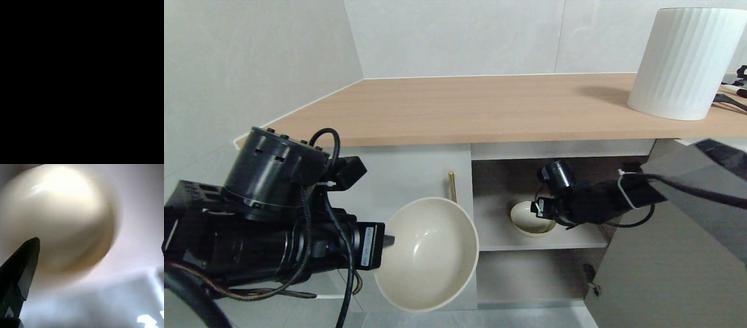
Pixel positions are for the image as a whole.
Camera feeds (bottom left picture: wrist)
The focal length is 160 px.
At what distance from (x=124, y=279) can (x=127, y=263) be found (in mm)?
21

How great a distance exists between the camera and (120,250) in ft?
0.689

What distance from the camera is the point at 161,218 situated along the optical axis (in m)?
0.206

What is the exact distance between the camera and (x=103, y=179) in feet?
0.730

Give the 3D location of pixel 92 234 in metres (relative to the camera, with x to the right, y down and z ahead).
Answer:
(0.014, -0.015, 0.217)

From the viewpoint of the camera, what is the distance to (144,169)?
0.711 feet

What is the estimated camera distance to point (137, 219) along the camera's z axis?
8.30 inches

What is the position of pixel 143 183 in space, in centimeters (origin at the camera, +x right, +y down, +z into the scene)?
(8.3, -8.4, 21.5)

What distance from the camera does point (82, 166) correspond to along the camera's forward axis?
0.224m

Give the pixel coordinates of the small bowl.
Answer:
[56,217]

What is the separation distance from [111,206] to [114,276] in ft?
0.306

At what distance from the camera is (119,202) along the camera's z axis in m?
0.217

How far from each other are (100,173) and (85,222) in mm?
72

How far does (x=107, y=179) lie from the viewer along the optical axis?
0.222 m

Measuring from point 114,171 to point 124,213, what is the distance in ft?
0.200
